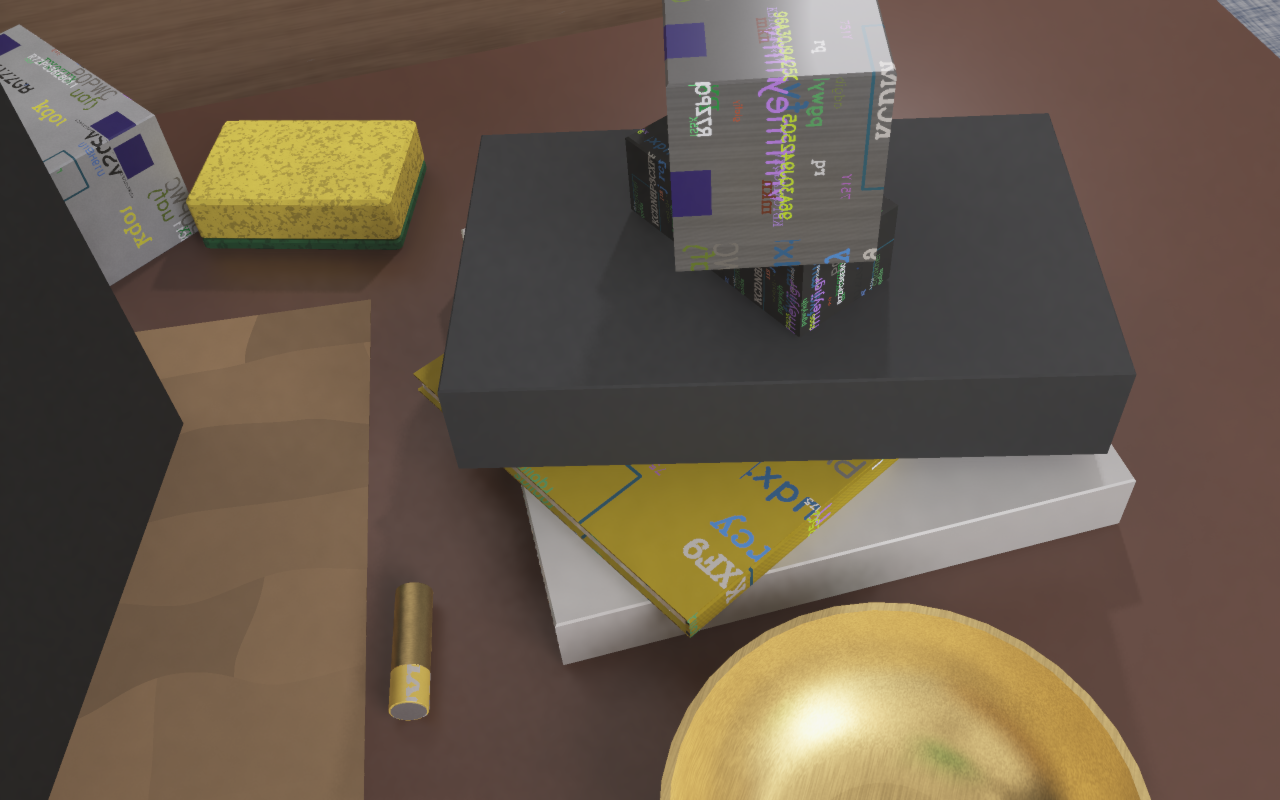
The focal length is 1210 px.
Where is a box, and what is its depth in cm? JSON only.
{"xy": [776, 130], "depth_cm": 36.3}
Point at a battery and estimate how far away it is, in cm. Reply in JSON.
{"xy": [411, 652], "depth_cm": 44.0}
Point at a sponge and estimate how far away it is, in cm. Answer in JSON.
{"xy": [309, 185], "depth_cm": 59.4}
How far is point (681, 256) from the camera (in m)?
0.401
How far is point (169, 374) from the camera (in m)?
0.558
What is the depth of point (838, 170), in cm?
37.5
